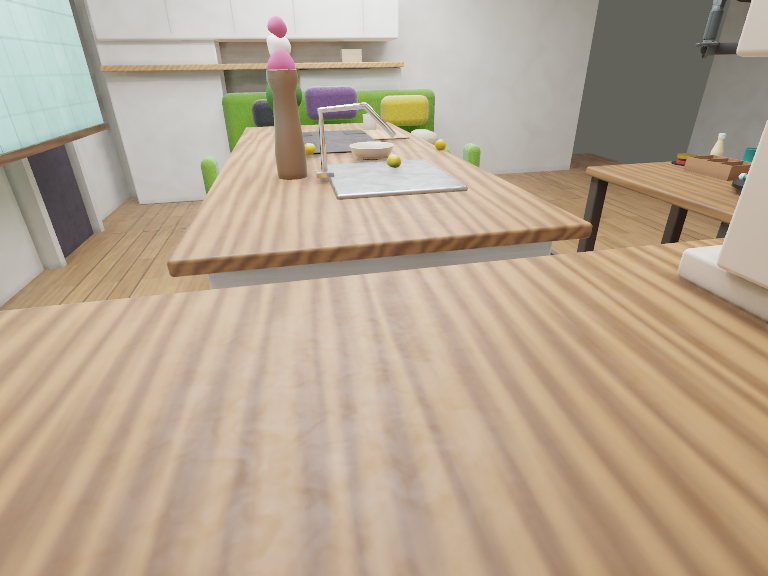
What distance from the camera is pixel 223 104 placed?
165.96 inches

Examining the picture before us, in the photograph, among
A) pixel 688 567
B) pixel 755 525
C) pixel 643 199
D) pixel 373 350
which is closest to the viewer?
pixel 688 567

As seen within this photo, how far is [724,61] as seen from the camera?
604.3 centimetres

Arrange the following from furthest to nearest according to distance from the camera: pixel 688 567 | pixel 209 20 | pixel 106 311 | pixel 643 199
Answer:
pixel 643 199 > pixel 209 20 > pixel 106 311 > pixel 688 567

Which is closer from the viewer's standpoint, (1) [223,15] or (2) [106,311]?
(2) [106,311]

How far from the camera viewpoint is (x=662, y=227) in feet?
12.219

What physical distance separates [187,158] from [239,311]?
4.364m

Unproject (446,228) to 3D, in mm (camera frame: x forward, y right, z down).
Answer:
(1067, 153, -145)

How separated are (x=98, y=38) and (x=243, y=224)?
157.60 inches

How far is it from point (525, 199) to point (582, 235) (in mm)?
248

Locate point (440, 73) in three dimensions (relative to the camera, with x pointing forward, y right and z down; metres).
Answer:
(4.955, 0.642, -2.436)

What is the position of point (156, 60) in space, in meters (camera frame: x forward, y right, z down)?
(4.036, -2.105, -2.105)

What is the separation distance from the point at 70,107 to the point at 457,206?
2.574 m

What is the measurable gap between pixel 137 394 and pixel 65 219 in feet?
11.822

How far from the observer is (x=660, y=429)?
466 millimetres

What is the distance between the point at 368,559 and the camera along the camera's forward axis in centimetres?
34.7

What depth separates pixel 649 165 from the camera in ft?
6.797

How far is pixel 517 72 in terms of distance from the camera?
5.126m

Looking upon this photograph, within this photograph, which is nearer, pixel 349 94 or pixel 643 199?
pixel 349 94

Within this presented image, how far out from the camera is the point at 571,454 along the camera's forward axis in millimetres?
438

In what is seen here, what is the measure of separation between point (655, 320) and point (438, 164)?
4.080 feet

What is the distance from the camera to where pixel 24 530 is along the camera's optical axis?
0.373 metres

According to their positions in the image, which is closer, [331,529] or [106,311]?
[331,529]
